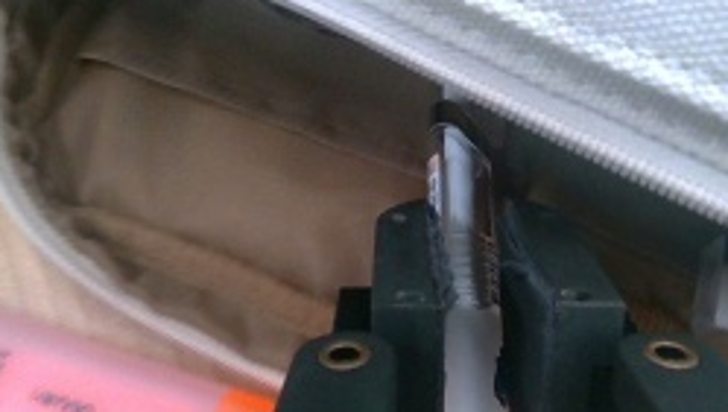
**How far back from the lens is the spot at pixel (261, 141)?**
The spot at pixel (261, 141) has a depth from the camera of 144 mm.

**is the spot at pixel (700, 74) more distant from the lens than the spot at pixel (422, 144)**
no

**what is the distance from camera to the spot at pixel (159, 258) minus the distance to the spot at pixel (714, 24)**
The difference in camera distance, the spot at pixel (159, 258) minus the spot at pixel (714, 24), is 70 mm.

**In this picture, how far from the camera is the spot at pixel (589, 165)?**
The spot at pixel (589, 165) is at a depth of 129 mm.

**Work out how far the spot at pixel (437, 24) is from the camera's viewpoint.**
From the viewpoint of this photo, the spot at pixel (437, 24) is 78 mm away.

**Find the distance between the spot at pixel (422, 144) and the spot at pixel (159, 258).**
The spot at pixel (422, 144) and the spot at pixel (159, 258) sit about 60 mm from each other.

